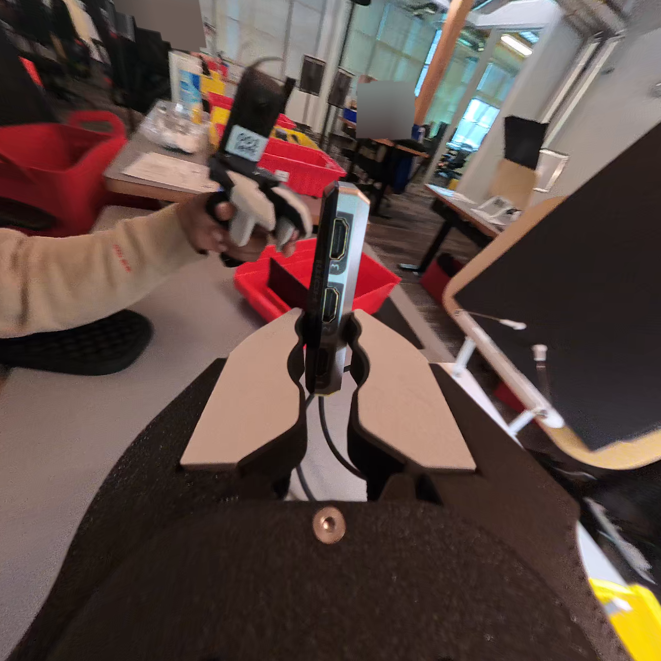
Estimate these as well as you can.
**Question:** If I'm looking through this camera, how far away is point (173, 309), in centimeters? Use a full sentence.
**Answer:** Relative to the camera, point (173, 309) sits at a depth of 50.8 cm.

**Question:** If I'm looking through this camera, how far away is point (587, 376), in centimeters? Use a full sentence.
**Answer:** Relative to the camera, point (587, 376) sits at a depth of 33.6 cm.

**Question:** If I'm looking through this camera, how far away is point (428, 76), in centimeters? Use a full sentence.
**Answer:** Relative to the camera, point (428, 76) sits at a depth of 371.1 cm.

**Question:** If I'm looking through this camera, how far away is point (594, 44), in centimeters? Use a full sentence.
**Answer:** Relative to the camera, point (594, 44) sits at a depth of 350.6 cm.

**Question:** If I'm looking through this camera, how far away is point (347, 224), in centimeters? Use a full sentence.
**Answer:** Relative to the camera, point (347, 224) sits at a depth of 10.9 cm.

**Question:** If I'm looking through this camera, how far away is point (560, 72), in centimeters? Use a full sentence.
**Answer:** Relative to the camera, point (560, 72) sits at a depth of 386.8 cm.

